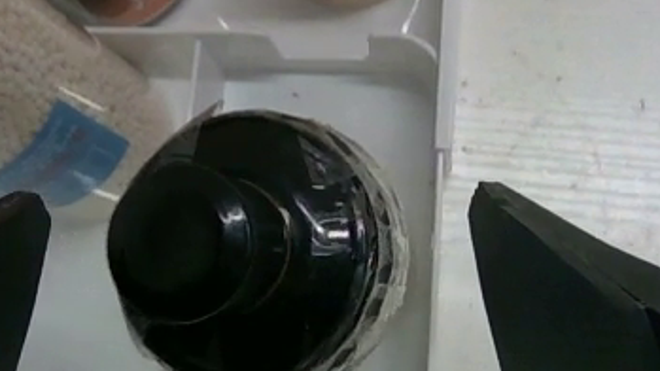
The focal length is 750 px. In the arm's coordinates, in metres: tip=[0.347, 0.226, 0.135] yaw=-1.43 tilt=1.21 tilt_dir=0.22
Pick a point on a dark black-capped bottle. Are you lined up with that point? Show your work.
Dark black-capped bottle: at (260, 239)
Where the gripper would land if lowered straight down: (256, 205)
Offset right in the image ≈ 0.007 m
Offset up in the image ≈ -0.011 m
Image right, in the arm's axes = (cos(yaw), sin(yaw)) = (cos(-1.43), sin(-1.43)) = (0.140, -0.990)
Image up, in the arm's axes = (-sin(yaw), cos(yaw)) = (0.990, 0.140)
Move = offset right × image right + offset up × image up = 0.007 × (0.140, -0.990) + (-0.011) × (0.990, 0.140) = (-0.010, -0.008) m
New position = tip + move = (0.347, 0.226) + (-0.010, -0.008) = (0.337, 0.218) m
Length of the move = √((-0.010)² + (-0.008)²) = 0.013 m
Lined up (within 0.02 m)? 0.013 < 0.02, so yes
